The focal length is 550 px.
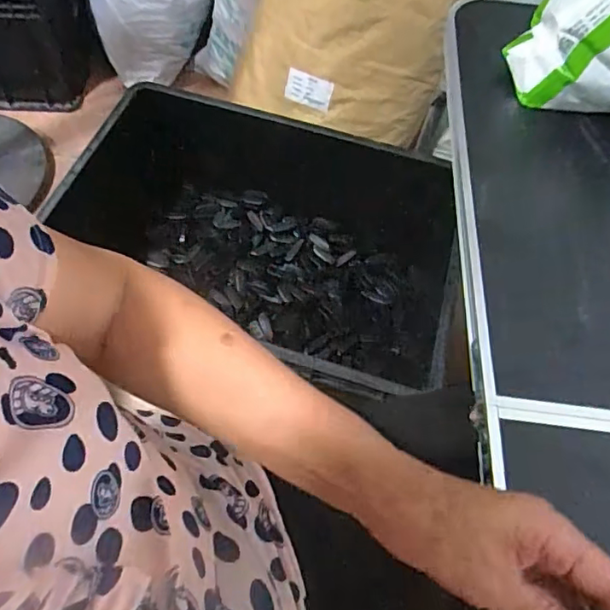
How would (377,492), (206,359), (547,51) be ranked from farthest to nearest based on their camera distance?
(547,51) → (206,359) → (377,492)

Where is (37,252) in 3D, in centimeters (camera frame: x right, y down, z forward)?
(-13.8, -2.9, 27.7)

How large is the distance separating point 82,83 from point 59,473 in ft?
4.304

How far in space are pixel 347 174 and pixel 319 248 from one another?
161mm

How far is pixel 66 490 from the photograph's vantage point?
0.810 ft

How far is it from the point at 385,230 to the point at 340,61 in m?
0.333

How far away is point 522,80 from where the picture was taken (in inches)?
25.15

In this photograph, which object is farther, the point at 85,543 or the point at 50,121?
the point at 50,121

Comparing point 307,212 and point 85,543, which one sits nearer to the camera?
point 85,543

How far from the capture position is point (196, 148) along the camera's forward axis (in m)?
1.027

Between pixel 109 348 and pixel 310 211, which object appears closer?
pixel 109 348

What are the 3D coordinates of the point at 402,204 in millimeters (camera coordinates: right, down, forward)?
(183, -200, 1036)

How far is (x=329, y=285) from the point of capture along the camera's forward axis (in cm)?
107.8

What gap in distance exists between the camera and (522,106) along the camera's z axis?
650mm

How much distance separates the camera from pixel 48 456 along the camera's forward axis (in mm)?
239

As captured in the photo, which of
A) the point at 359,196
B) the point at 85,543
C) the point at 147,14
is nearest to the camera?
the point at 85,543

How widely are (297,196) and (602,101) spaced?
23.01 inches

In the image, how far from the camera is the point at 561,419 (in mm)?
468

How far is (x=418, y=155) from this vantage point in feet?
3.069

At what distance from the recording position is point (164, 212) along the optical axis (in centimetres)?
110.6

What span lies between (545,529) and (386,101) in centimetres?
87.2

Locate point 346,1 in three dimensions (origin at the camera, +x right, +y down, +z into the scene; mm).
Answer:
(72, -536, 898)

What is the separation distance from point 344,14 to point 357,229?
405mm
